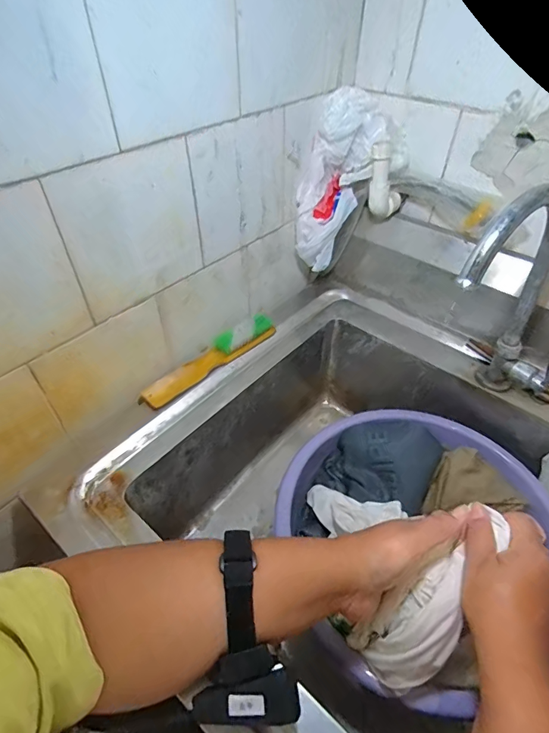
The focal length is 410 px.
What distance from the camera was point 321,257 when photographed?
0.61 m

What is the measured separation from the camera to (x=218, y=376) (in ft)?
1.78

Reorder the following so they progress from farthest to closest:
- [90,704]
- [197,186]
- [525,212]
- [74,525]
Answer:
[197,186] > [74,525] > [525,212] > [90,704]

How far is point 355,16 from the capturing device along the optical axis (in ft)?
1.68

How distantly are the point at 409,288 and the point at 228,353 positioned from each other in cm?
29.9

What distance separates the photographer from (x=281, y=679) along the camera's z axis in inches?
11.30

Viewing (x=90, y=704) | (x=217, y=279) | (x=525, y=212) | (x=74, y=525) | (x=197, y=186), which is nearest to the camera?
(x=90, y=704)

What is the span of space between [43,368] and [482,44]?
0.59 meters

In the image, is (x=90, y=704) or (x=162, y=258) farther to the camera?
(x=162, y=258)

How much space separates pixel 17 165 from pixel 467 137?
51.4cm

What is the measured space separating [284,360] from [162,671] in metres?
0.40

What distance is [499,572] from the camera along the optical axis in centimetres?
32.0

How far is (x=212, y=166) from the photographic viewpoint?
0.45 metres

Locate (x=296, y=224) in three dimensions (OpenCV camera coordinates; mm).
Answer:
(32, -206, 595)

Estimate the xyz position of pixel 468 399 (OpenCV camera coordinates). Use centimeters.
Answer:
(26.8, 4.6, 56.7)

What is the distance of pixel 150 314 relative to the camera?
486 mm

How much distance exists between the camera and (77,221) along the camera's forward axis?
0.38 metres

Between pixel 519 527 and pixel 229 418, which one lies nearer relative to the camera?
pixel 519 527

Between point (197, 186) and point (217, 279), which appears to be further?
point (217, 279)

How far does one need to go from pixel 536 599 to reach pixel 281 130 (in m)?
0.54

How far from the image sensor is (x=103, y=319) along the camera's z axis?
0.44m

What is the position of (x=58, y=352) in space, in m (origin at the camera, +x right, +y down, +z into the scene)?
(-0.220, -0.014, 0.418)

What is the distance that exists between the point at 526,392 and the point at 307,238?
36.2 cm
